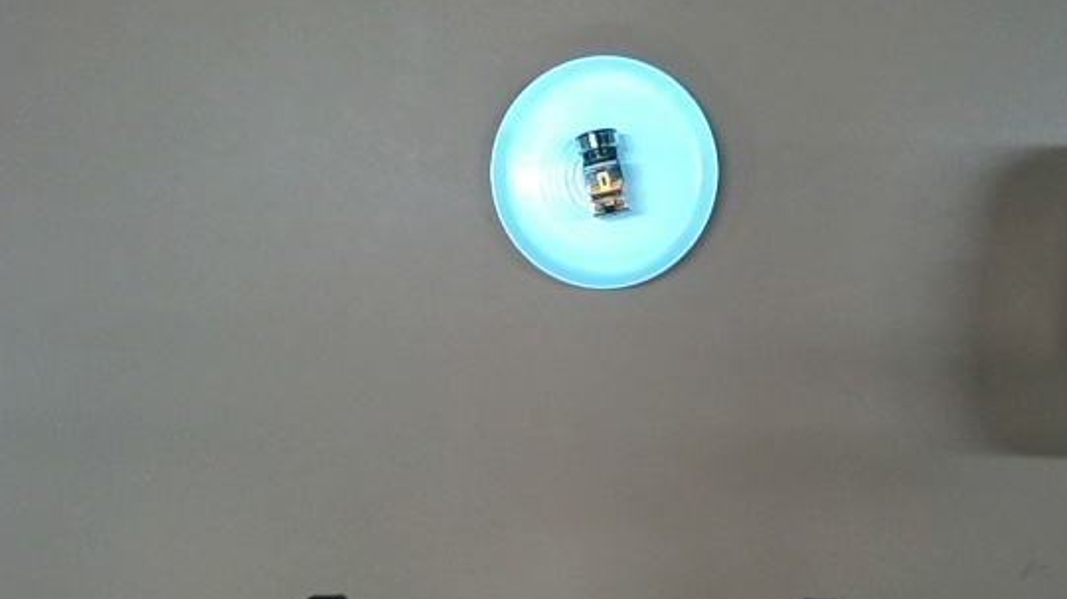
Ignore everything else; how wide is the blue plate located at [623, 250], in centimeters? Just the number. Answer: 18
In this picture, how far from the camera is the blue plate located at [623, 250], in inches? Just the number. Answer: 25
